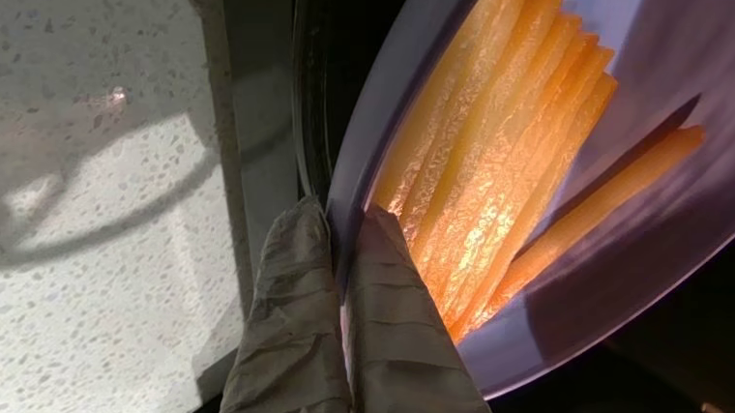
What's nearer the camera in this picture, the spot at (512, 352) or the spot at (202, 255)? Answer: The spot at (512, 352), I think.
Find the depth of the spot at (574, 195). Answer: 0.211 metres.
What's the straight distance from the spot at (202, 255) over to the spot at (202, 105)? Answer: I get 0.071 metres.
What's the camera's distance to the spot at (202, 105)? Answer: Maybe 0.225 metres.
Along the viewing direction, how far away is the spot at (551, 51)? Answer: 0.165 metres or so.
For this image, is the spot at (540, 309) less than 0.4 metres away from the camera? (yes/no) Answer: yes
